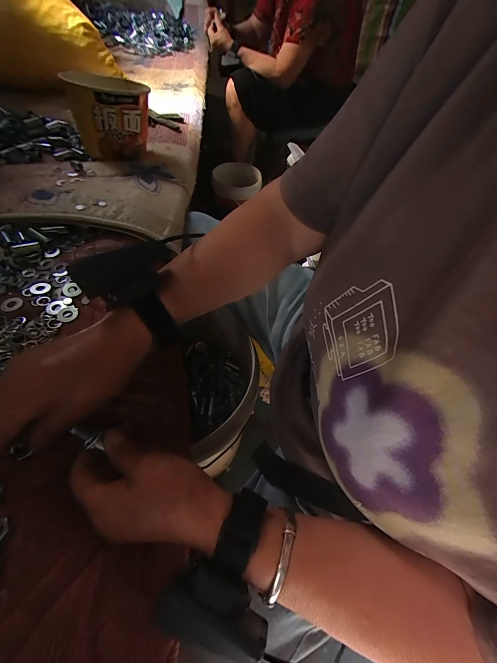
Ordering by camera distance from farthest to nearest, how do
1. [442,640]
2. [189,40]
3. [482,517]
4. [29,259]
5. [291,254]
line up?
1. [189,40]
2. [29,259]
3. [291,254]
4. [442,640]
5. [482,517]

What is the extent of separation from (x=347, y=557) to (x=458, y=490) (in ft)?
0.319

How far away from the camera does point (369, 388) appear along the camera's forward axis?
0.192 metres

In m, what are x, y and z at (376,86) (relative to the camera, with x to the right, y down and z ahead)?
(0.084, -0.162, 0.190)

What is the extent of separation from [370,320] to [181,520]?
19.2 centimetres

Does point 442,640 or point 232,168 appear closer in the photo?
point 442,640

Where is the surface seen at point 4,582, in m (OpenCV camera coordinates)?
(-0.158, 0.163, 0.186)

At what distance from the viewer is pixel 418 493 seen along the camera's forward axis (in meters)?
0.161

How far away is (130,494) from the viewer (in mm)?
205

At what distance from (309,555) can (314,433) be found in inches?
4.45

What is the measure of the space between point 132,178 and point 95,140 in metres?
0.130

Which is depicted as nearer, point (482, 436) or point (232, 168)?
point (482, 436)

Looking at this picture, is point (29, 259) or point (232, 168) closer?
point (29, 259)

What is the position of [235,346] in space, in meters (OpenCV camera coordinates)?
(-0.027, 0.031, 0.602)

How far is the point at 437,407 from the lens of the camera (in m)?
0.159

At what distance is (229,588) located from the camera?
181 millimetres

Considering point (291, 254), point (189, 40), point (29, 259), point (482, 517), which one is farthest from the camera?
point (189, 40)

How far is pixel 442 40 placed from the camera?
152 mm

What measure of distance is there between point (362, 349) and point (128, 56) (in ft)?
4.444

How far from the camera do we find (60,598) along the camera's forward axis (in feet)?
0.613

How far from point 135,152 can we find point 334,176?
470 mm

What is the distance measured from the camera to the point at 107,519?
0.657 ft

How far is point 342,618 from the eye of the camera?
0.180m
